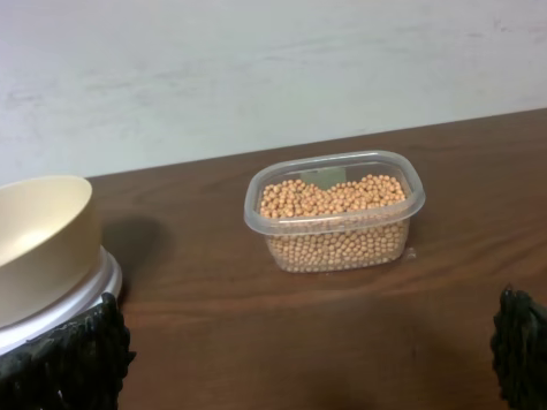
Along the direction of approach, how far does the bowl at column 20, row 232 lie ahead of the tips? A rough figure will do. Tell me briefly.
It's 256 millimeters.
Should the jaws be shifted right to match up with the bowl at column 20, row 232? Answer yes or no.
no
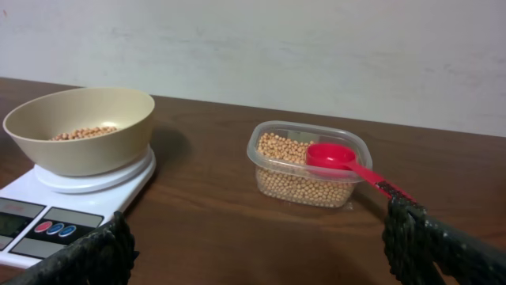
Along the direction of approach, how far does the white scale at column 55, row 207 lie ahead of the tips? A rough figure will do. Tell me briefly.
It's 161 millimeters.
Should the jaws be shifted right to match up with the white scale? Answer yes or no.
no
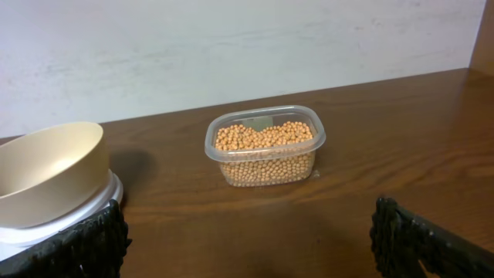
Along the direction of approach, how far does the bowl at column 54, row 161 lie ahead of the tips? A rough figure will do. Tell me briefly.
It's 255 millimeters.
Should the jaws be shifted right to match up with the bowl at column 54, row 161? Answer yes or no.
no
